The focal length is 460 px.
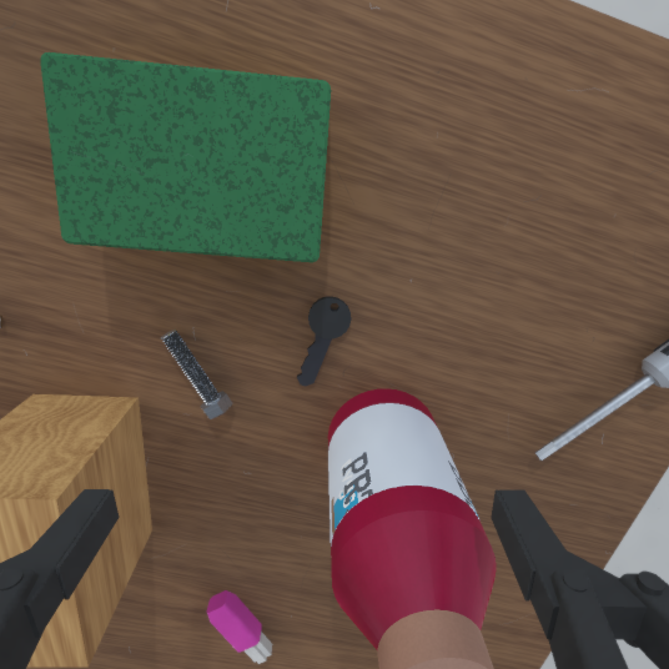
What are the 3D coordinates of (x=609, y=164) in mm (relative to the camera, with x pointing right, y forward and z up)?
(114, 190, 71)

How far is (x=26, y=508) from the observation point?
15.2cm

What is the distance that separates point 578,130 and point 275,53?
12.3cm

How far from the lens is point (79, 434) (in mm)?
188

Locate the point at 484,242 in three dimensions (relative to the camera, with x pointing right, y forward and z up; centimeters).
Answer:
(6.5, 19.9, 4.0)

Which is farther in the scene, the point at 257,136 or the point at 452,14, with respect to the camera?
the point at 452,14

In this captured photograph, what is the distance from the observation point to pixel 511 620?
0.910 ft

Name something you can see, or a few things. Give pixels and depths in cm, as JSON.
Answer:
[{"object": "key", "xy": [323, 331], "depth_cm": 20.8}, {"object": "bolt", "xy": [197, 377], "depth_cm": 20.7}, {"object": "block", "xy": [46, 479], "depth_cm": 16.1}, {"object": "sponge", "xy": [186, 157], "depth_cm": 15.1}, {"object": "plug", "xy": [239, 625], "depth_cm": 25.4}, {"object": "bottle", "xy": [408, 544], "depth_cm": 13.6}]

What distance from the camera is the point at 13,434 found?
185 mm

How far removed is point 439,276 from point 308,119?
0.293ft

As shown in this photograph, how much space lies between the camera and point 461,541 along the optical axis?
139 mm

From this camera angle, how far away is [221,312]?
0.21 metres

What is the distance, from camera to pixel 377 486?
0.514 ft

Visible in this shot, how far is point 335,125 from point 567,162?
0.10 m

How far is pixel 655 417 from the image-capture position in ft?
0.76

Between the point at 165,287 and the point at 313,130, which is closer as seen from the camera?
the point at 313,130

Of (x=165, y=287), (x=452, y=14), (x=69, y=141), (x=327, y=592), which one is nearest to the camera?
(x=69, y=141)

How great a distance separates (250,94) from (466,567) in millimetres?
159
